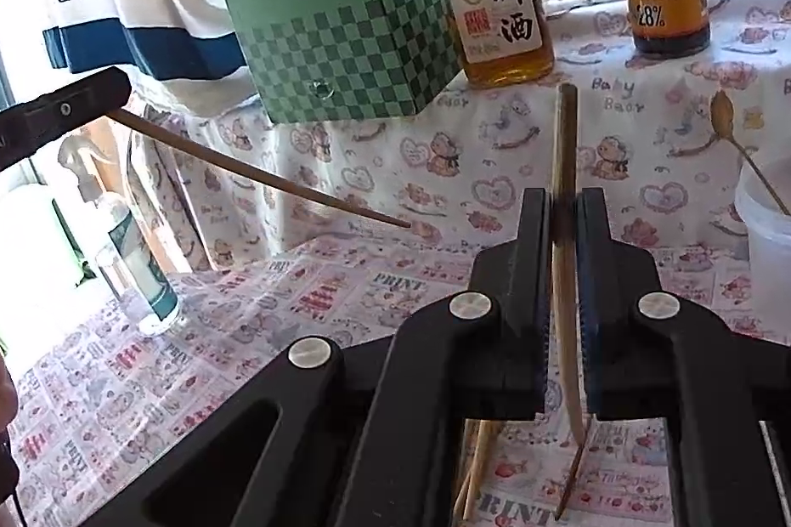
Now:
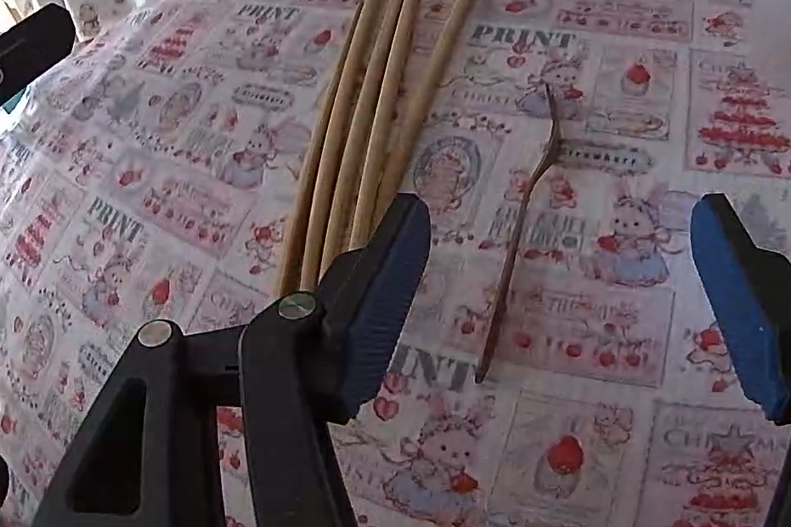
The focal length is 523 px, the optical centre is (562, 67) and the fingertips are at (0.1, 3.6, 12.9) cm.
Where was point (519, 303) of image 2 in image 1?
[583, 477]
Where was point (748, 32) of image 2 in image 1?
[751, 293]
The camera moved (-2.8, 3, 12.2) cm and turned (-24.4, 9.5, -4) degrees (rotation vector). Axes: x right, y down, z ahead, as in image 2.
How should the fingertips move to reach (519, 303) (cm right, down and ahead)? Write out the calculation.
Same point in image 1: (583, 477)
Lens distortion: too large to triangulate
Depth by eye ≈ 16.5 cm
Right of the camera ≈ -1.5 cm
Down from the camera ≈ 8.0 cm
From the fingertips = (right, down, depth) - fingertips = (-1.5, 8.0, 16.5) - (0.1, 3.6, 12.9) = (-1.6, 4.4, 3.6) cm
Between the fingers? no
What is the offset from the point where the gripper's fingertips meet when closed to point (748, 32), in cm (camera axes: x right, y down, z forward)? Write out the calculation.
Same point in image 1: (751, 293)
Lens distortion: too large to triangulate
Depth by eye ≈ 26.0 cm
Right of the camera ≈ 9.7 cm
Down from the camera ≈ -1.8 cm
From the fingertips = (right, down, depth) - fingertips = (9.7, -1.8, 26.0) - (0.1, 3.6, 12.9) = (9.6, -5.4, 13.1) cm
Between the fingers? no
